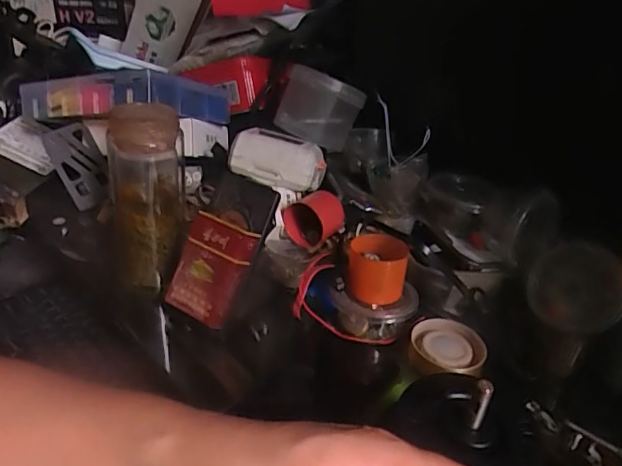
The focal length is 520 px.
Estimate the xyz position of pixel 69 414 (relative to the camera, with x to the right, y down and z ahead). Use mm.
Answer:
(-130, 98, 279)

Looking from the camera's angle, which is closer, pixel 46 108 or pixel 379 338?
pixel 379 338

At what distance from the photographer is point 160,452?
0.811 feet

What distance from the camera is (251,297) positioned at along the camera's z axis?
1.708ft

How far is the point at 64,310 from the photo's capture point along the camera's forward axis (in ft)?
2.049

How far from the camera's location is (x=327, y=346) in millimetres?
539

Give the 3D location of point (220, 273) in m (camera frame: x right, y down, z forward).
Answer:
(-0.077, 0.034, 0.440)

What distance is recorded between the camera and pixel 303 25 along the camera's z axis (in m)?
0.570

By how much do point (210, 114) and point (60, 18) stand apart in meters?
0.451

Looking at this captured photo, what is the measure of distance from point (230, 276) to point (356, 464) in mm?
235

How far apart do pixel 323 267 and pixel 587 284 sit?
22.8 centimetres

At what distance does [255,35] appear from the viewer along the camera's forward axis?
1.911 ft

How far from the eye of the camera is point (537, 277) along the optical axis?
46.9 cm

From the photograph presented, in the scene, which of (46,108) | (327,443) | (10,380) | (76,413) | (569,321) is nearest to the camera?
(327,443)

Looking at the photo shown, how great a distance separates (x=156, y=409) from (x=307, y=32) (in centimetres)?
46.1

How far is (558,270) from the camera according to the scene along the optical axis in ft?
1.495

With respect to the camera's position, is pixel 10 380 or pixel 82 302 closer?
pixel 10 380

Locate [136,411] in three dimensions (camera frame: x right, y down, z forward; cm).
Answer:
(-9.2, 9.4, 27.3)

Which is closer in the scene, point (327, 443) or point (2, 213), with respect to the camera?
point (327, 443)

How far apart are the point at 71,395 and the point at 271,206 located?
0.221 metres

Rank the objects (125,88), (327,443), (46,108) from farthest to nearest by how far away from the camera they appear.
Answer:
(46,108) → (125,88) → (327,443)

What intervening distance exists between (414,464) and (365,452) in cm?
2.4

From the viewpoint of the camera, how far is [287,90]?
1.830 feet
